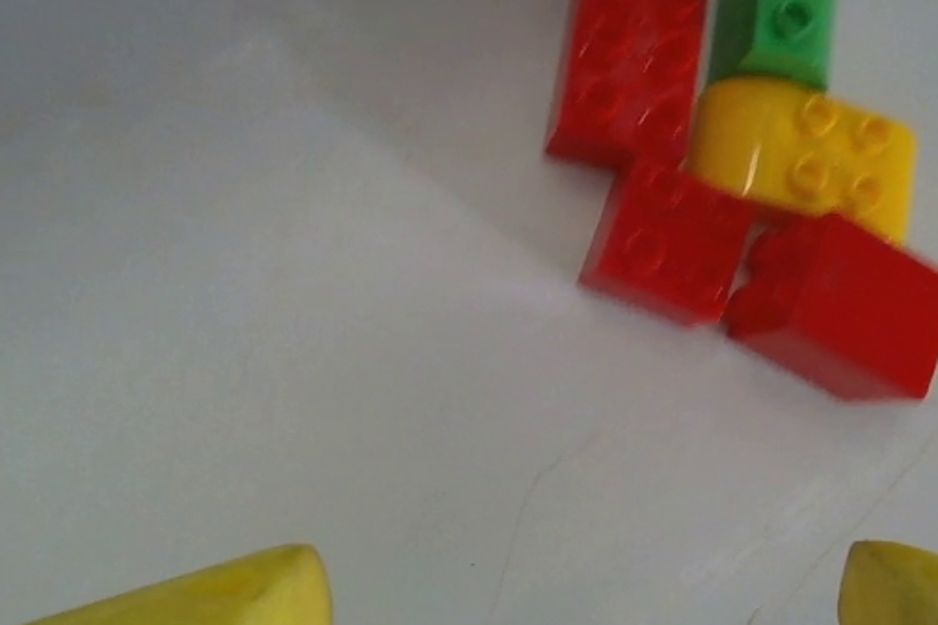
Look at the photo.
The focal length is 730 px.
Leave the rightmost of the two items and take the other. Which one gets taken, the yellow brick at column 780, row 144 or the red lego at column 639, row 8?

The red lego

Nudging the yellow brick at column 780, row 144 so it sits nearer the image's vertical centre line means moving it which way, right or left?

Left

